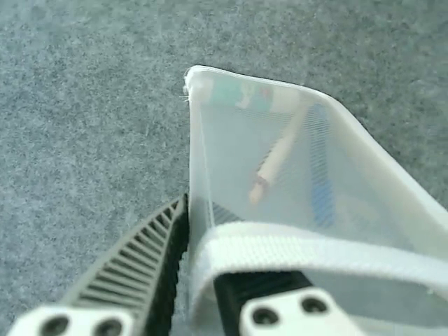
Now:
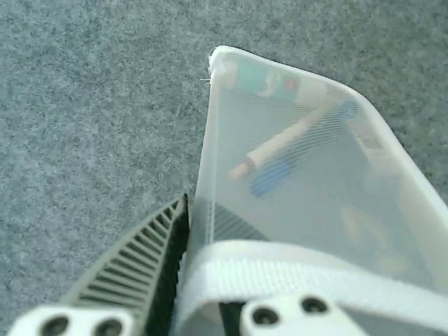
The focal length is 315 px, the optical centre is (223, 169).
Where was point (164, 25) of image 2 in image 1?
[122, 55]
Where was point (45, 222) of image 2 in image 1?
[39, 255]
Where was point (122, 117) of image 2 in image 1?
[96, 145]
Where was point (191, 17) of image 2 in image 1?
[147, 43]
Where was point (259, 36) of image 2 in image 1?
[212, 50]
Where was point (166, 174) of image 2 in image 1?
[145, 192]
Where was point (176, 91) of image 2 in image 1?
[143, 113]
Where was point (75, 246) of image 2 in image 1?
[70, 273]
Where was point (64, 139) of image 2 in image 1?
[46, 174]
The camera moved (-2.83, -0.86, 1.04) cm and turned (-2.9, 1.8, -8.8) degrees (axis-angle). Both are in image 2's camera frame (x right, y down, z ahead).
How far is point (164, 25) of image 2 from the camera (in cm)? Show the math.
Match in image 1: (122, 55)
Lens distortion: small
Without the rotation = (122, 55) rotated by (2.9, -1.8, 8.8) degrees = (129, 20)
Disparity in x = 129 - 164 = -35 px
Pixels from centre = 129 - 223 = -94 px
Depth = (focal length * move right - pixels from centre * move ahead) / disparity = (315 * (-2.83) - (-94) * 1.04) / (-35) = (-891.45 - (-97.76)) / (-35) = -793.69 / (-35) = 22.7 cm
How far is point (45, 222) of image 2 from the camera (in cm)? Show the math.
Match in image 1: (39, 255)
Lens distortion: small
Without the rotation = (39, 255) rotated by (2.9, -1.8, 8.8) degrees = (18, 210)
Disparity in x = 18 - 45 = -27 px
Pixels from centre = 18 - 223 = -205 px
Depth = (focal length * move right - pixels from centre * move ahead) / disparity = (315 * (-2.83) - (-205) * 1.04) / (-27) = (-891.45 - (-213.2)) / (-27) = -678.25 / (-27) = 25.1 cm
